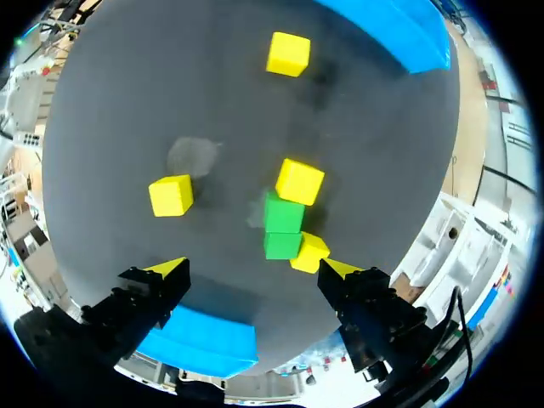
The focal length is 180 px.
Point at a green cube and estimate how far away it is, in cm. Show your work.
Pixel: (284, 214)
Opposite edges: (264, 212), (303, 212)
Span in pixels = 303 - 264 = 39 px
Actual span ~ 3.2 cm
Distance = focal length * actual span / span in pixels = 180 * 3.2 / 39 = 14.8 cm
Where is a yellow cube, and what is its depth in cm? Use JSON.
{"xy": [290, 50], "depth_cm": 10.2}
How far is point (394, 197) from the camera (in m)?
0.171
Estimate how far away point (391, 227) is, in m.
0.183
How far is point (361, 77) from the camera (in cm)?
12.9
